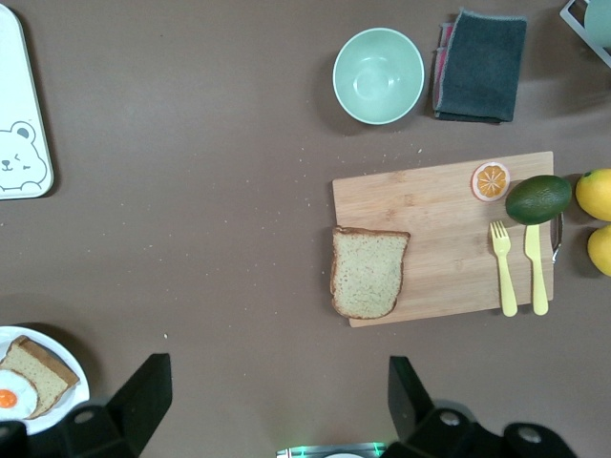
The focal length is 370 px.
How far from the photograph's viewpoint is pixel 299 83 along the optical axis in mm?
535

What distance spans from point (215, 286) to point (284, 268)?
0.383 ft

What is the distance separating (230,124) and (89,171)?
229 mm

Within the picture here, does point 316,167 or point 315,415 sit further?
point 315,415

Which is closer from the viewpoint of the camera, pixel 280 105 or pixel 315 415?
pixel 280 105

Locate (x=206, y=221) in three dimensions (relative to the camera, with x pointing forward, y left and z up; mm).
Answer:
(575, 158, 14)

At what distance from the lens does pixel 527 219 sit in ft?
1.693

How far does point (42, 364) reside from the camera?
1.902 ft

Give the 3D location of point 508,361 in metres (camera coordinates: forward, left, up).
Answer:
(0.623, -0.341, -0.222)

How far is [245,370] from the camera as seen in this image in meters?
0.626

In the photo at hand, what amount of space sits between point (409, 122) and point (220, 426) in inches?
23.64

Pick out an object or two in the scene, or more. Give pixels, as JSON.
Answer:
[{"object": "white plate", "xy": [65, 412]}]

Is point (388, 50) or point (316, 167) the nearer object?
point (388, 50)

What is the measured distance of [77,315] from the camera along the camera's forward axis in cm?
60.6

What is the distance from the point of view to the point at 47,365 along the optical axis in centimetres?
58.1

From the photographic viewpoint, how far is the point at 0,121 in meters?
0.539

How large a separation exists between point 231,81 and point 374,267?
1.134ft

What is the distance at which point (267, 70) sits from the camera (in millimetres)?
531
